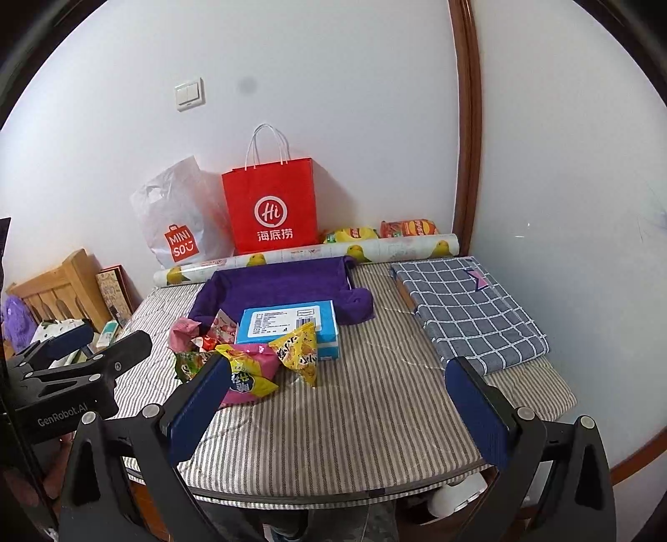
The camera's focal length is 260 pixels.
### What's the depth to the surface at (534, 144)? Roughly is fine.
Roughly 39cm.

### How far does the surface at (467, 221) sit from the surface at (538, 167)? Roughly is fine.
~35cm

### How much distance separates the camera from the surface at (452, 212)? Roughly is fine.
It's roughly 78cm from the lens.

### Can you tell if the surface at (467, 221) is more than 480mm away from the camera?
Yep

